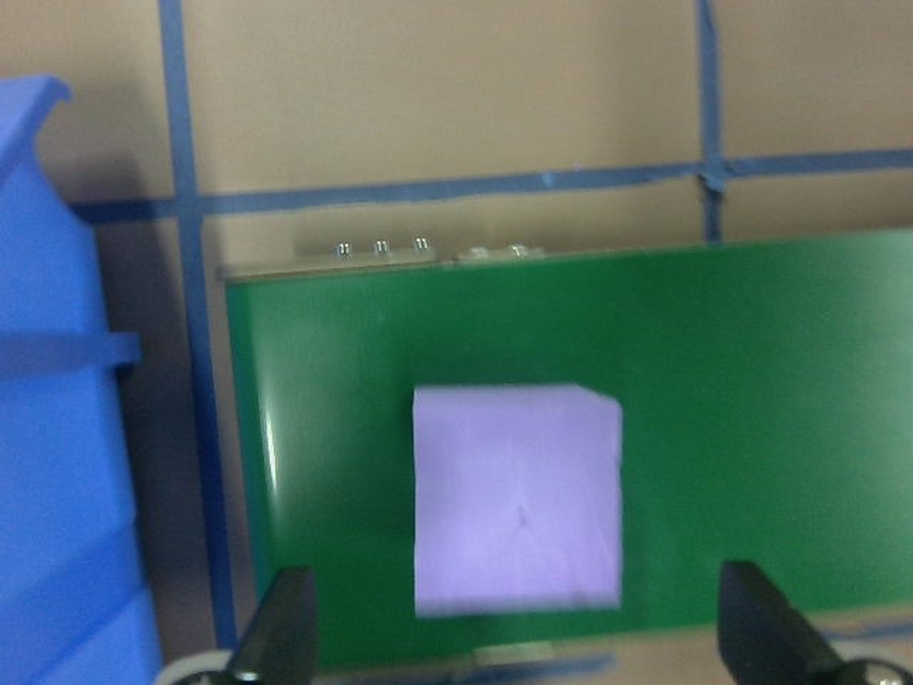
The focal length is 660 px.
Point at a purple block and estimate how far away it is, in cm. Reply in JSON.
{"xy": [517, 497], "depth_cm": 22.8}
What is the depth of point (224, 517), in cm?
31.3
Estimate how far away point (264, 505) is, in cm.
24.0
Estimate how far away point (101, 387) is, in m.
0.273
